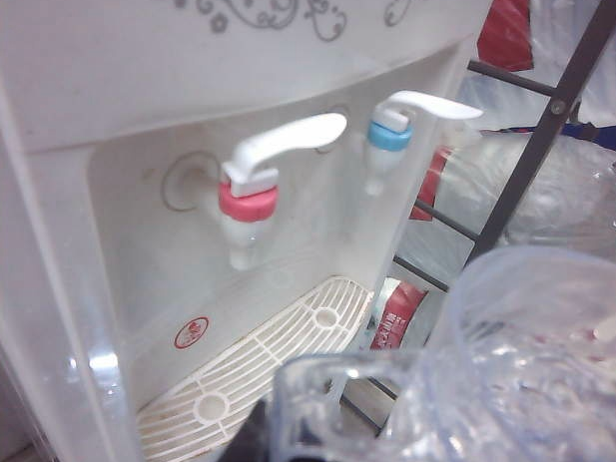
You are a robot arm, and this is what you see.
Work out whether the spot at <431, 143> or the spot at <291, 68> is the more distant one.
spot at <431, 143>
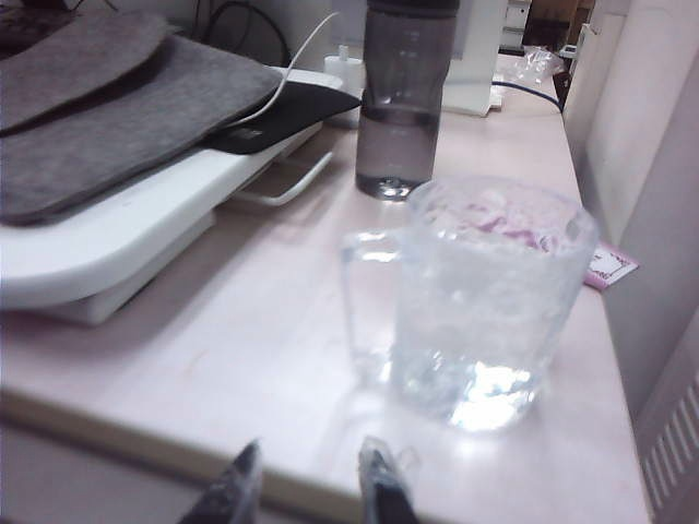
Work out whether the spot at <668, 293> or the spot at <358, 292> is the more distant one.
spot at <668, 293>
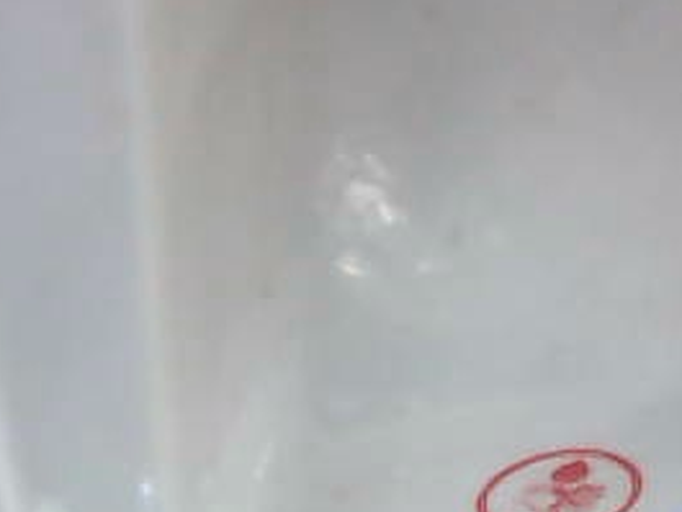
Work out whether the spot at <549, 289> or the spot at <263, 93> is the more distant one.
spot at <549, 289>
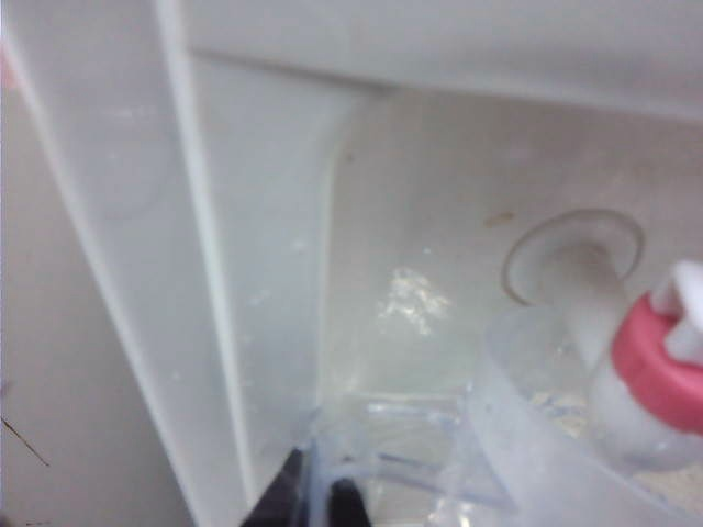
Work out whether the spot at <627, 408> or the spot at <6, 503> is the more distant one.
spot at <6, 503>
